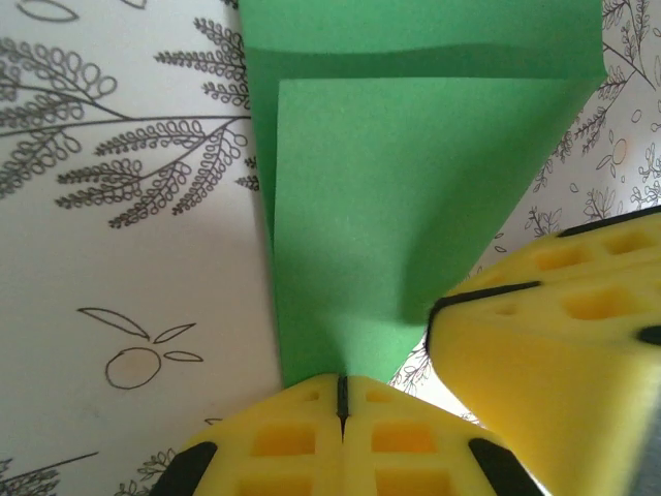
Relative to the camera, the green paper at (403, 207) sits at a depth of 85 mm.
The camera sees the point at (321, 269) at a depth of 81 mm.
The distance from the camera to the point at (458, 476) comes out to 56 mm.
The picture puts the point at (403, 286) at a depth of 92 mm.
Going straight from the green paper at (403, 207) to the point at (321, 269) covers 22 mm.
